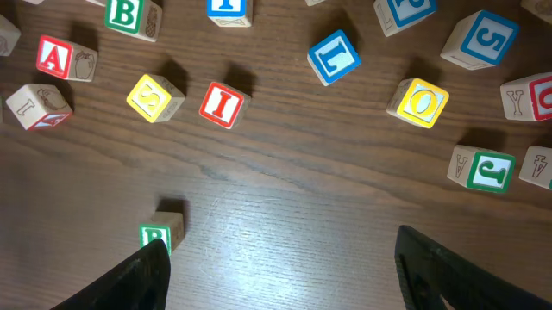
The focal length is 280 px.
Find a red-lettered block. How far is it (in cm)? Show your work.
Pixel: (227, 102)
Opposite edges: (215, 122), (233, 87)
Size in pixels = √((233 - 215)² + (122 - 87)²) = 39 px
True size ≈ 3.1 cm
Depth = focal length · true size / size in pixels = 280 · 3.1 / 39 = 22.3 cm
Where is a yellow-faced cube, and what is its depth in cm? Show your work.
Pixel: (418, 100)
Opposite edges: (396, 91), (440, 113)
Size in pixels = √((440 - 396)² + (113 - 91)²) = 49 px
True size ≈ 3.7 cm
Depth = focal length · true size / size in pixels = 280 · 3.7 / 49 = 21.1 cm
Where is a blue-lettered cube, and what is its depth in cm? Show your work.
Pixel: (334, 59)
Opposite edges: (314, 70), (352, 45)
Size in pixels = √((352 - 314)² + (70 - 45)²) = 45 px
True size ≈ 3.3 cm
Depth = focal length · true size / size in pixels = 280 · 3.3 / 45 = 20.5 cm
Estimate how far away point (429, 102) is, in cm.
20.9
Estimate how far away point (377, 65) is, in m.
0.236
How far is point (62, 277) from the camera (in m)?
0.311
